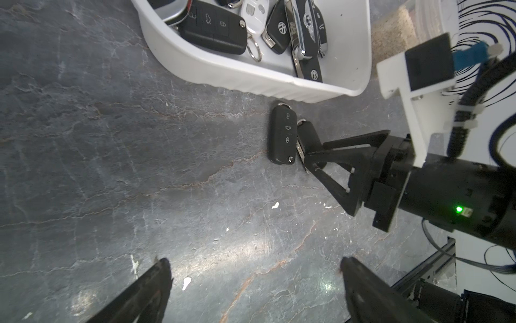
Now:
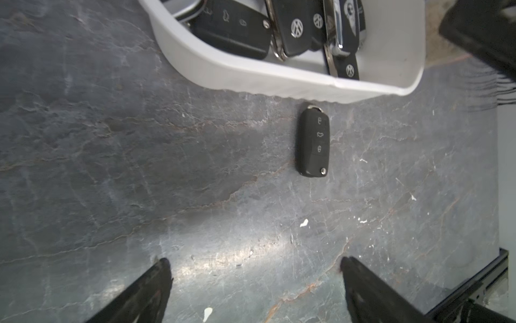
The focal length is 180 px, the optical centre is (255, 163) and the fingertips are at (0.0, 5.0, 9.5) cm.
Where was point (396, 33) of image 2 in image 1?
[350, 46]
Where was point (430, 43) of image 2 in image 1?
[376, 56]
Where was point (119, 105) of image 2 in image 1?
[108, 92]
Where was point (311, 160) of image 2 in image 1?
[280, 149]
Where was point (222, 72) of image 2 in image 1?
[202, 67]
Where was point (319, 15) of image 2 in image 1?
[283, 23]
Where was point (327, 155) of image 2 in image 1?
[295, 146]
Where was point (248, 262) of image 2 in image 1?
[225, 237]
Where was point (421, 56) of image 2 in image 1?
[368, 65]
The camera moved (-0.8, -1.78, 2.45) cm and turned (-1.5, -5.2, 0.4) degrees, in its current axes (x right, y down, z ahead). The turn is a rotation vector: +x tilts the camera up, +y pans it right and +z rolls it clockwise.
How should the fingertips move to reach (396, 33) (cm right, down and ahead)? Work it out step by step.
Same point in image 1: (350, 46)
Lens distortion: small
Without the rotation = (350, 46) rotated by (1.5, 5.2, -0.4) degrees = (373, 32)
Shift in x = 373 - 396 = -23 px
Pixels from centre = 373 - 255 = 118 px
Depth = (focal length * move right - pixels from centre * move ahead) / shift = (180 * (-0.8) - 118 * 2.45) / (-23) = (-144 - 289.1) / (-23) = -433.1 / (-23) = 18.8 cm
Right of the camera ~ 14.7 cm
Down from the camera ~ -12.7 cm
Offset = (right, down, depth) - fingertips = (14.7, -12.7, 18.8) - (0.0, 5.0, 9.5) = (14.7, -17.7, 9.3) cm
If I closed now, would that point be between the fingertips? no
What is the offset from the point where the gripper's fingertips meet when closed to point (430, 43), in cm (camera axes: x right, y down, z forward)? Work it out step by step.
Same point in image 1: (376, 56)
Lens distortion: small
Without the rotation = (376, 56) rotated by (1.5, 5.2, -0.4) degrees = (403, 41)
Shift in x = 403 - 430 = -27 px
Pixels from centre = 403 - 255 = 148 px
Depth = (focal length * move right - pixels from centre * move ahead) / shift = (180 * (-0.8) - 148 * 2.45) / (-27) = (-144 - 362.6) / (-27) = -506.6 / (-27) = 18.8 cm
Right of the camera ~ 18.3 cm
Down from the camera ~ -11.7 cm
Offset = (right, down, depth) - fingertips = (18.3, -11.7, 18.8) - (0.0, 5.0, 9.5) = (18.3, -16.7, 9.3) cm
If I closed now, would that point be between the fingertips? no
